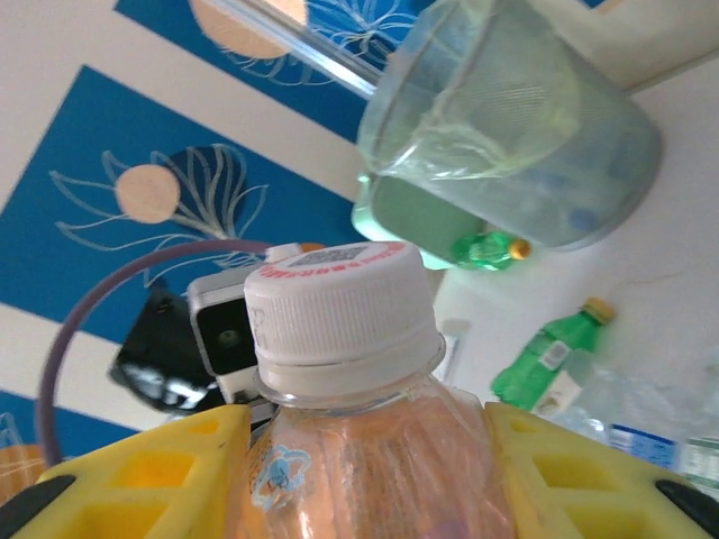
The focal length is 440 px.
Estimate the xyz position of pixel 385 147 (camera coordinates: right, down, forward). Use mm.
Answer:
(41, -173, 627)

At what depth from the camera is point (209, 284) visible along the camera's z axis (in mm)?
190

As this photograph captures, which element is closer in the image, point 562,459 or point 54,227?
point 562,459

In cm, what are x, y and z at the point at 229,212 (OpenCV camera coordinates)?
(-23.4, -10.4, 80.9)

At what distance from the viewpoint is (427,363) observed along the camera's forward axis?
0.081 m

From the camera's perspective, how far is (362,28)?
76.5cm

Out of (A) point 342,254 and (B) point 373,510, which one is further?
(A) point 342,254

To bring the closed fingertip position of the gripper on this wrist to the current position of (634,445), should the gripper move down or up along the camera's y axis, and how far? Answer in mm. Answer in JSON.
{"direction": "down", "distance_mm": 111}

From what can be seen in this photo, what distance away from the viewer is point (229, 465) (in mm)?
74

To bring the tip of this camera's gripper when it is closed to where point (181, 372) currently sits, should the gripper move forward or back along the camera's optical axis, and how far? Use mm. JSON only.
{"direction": "forward", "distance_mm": 167}

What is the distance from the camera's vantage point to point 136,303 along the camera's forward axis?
75.3 centimetres

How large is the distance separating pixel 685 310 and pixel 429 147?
29.8 centimetres

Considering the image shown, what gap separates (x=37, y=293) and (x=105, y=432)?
0.837 feet

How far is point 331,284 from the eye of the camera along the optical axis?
2.92 inches

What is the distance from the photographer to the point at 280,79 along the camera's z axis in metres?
0.846

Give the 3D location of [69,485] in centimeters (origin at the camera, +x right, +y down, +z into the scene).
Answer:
(-4.0, 3.0, 6.1)

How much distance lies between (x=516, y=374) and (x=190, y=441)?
487mm

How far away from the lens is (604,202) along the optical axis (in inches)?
20.52

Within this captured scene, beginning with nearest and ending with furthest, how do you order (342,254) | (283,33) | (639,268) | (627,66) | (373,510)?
(373,510) → (342,254) → (639,268) → (627,66) → (283,33)

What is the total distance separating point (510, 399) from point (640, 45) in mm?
496

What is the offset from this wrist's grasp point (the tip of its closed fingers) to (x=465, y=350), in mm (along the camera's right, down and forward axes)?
(174, 98, 621)

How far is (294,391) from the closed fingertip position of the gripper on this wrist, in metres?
0.024

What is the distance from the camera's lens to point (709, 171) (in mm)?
464

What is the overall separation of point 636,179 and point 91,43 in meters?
0.848

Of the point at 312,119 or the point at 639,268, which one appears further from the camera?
the point at 312,119

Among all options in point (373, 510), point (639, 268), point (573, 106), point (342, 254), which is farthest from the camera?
point (639, 268)

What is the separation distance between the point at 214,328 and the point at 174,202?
0.658m
